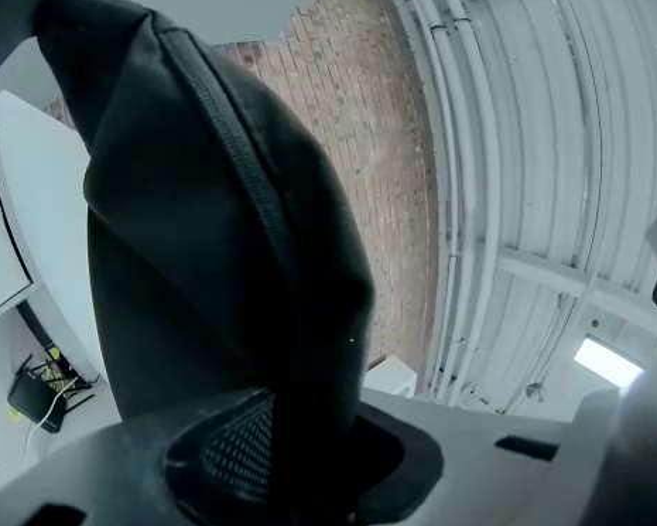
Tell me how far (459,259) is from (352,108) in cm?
130.5

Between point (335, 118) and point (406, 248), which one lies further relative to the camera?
point (406, 248)

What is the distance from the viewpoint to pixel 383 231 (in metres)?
1.328

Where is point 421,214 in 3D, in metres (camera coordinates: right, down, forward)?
(0.667, -0.348, 1.492)

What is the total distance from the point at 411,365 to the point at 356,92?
2356 mm

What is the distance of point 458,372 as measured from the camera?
201.8 centimetres

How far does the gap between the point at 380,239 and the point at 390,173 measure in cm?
40.4

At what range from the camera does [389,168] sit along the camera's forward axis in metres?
1.232

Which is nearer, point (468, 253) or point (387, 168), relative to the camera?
point (387, 168)

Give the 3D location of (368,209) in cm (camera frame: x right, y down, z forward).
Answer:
(22.8, -30.2, 121.9)

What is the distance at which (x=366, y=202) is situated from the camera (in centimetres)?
120.3

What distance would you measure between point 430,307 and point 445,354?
0.616 metres

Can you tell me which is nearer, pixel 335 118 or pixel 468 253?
pixel 335 118

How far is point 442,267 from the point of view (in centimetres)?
177.1

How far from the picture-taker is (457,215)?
4.713 feet

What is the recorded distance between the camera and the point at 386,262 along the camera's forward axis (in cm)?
141.3

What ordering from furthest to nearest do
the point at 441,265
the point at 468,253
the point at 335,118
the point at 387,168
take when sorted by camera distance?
1. the point at 441,265
2. the point at 468,253
3. the point at 387,168
4. the point at 335,118

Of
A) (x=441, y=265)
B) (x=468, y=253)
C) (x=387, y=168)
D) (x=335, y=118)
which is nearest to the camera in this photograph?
(x=335, y=118)

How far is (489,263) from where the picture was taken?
1371mm

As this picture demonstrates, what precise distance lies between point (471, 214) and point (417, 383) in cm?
205.2

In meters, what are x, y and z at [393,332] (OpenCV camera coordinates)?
(0.543, 0.564, 1.693)

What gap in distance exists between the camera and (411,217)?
1.438 meters

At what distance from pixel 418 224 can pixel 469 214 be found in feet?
1.166
